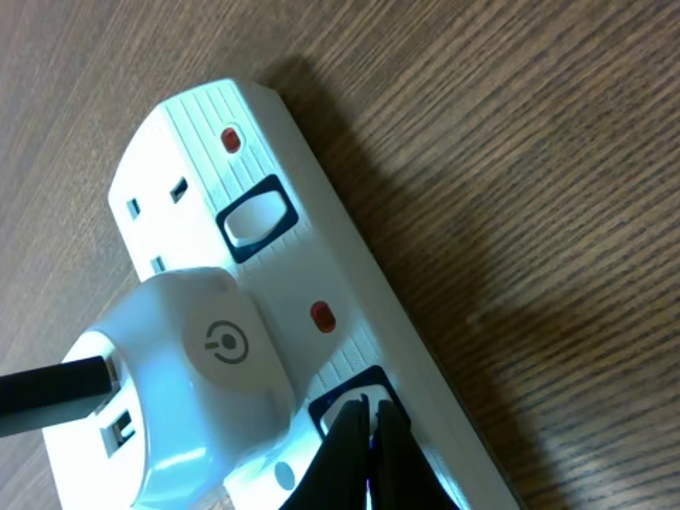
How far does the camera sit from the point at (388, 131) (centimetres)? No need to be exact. 12 centimetres or so.
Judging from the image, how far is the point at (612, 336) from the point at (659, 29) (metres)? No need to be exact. I'd say 0.06 metres.
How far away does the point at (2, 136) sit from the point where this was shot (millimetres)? About 277 millimetres.
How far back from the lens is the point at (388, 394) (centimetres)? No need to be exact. 10 centimetres from the camera.
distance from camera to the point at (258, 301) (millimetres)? 114 millimetres.
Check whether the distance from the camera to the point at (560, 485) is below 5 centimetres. No
